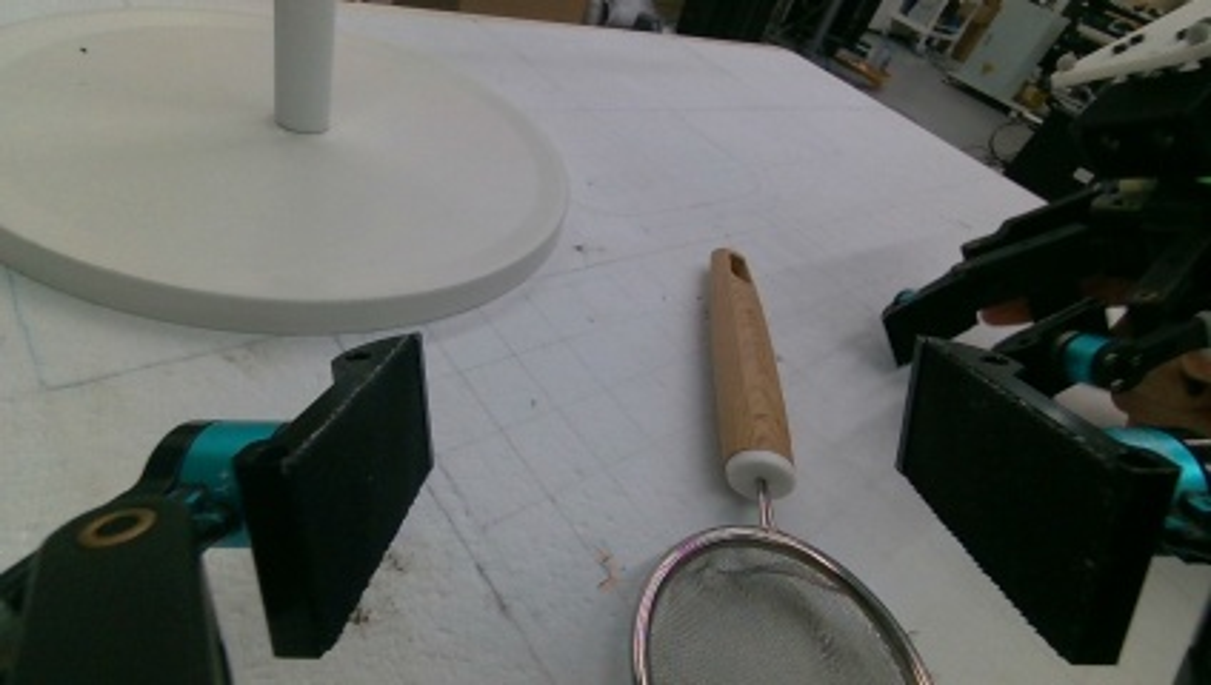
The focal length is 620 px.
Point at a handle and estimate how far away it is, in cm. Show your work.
Pixel: (749, 406)
Opposite edges: (714, 376), (774, 369)
Apparent size = sqrt((774 - 714)**2 + (376 - 369)**2) = 60 px
Real size ~ 1.9 cm
Distance = focal length * real size / apparent size = 620 * 1.9 / 60 = 19.6 cm
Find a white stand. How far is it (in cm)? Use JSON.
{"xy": [198, 218], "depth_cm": 18.1}
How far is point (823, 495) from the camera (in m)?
0.193
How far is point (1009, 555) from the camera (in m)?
0.075
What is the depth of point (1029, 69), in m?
4.671
